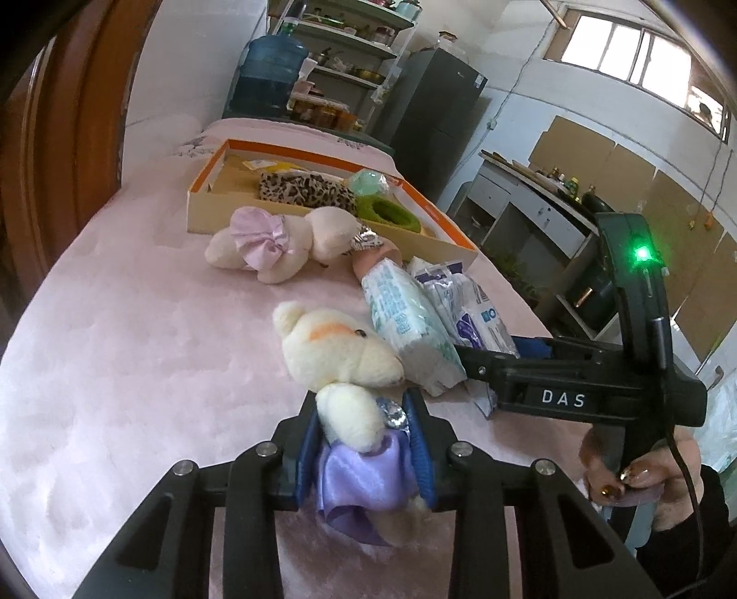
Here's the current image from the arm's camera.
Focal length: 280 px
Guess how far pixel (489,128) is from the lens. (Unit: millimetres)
I'd say 1860 millimetres.

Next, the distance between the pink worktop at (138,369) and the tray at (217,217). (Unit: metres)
Roughly 0.135 metres in a straight line.

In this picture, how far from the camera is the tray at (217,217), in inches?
Close to 7.3 inches.

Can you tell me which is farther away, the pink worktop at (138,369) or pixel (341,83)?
pixel (341,83)

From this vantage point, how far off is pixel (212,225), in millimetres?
It's about 189 millimetres away.

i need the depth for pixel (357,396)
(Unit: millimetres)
About 92 millimetres from the camera.

